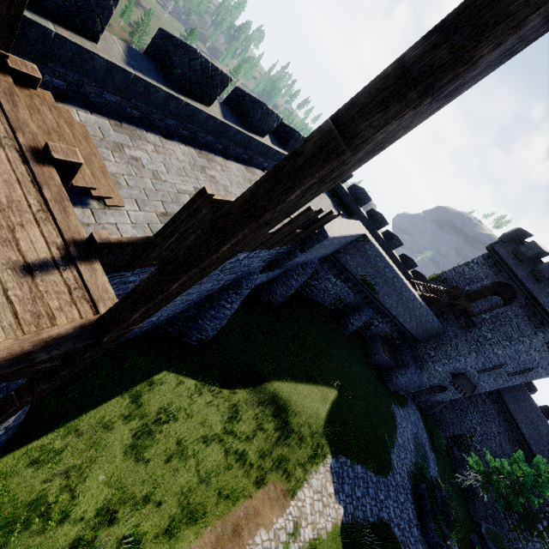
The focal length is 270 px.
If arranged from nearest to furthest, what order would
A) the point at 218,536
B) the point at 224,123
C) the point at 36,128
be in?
the point at 36,128 < the point at 224,123 < the point at 218,536

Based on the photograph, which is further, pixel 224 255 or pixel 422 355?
pixel 422 355

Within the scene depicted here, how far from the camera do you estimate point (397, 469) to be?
65.6ft

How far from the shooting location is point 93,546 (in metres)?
7.30

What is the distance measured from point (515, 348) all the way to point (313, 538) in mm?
22518

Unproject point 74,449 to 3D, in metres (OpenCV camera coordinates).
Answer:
(-6.17, 5.38, 8.46)

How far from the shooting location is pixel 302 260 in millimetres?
13797

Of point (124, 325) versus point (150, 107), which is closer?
point (124, 325)

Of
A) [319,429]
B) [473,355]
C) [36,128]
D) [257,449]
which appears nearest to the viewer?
[36,128]

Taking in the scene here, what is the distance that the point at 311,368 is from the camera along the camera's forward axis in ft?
62.2

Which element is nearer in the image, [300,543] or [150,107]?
[150,107]

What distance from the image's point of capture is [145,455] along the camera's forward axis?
972 cm

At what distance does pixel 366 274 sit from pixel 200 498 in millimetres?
16630

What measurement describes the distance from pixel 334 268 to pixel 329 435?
1107cm

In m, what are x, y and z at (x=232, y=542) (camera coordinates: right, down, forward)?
(-1.45, 9.17, 9.39)

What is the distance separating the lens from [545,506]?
26.4 m

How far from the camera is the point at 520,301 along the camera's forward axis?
2431cm

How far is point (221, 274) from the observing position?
9352 millimetres

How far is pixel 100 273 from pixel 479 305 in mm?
39080

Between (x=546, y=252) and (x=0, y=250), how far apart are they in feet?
114

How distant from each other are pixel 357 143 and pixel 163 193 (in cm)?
541

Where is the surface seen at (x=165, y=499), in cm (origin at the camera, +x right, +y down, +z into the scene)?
(-362, 752, 916)

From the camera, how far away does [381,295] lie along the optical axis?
22.6m
